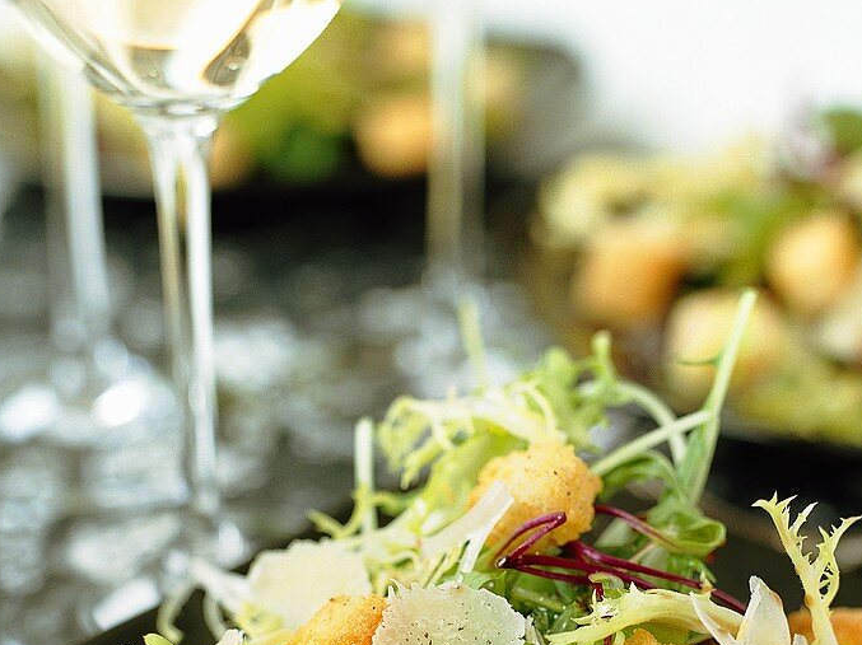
Not the length, the width: how wide is the wine glass stem at column 189, row 307?
Answer:
0.4 inches
What is the real-world size of the wine glass stem at column 189, row 307 at its longest?
1: 3.6 inches
2: 2.3 inches
3: 5.9 inches
4: 9.4 inches
Answer:
1
Find the distance between the wine glass stem at column 189, row 307 and the camera.
1: 37.5 inches
2: 21.5 inches
Answer:
2
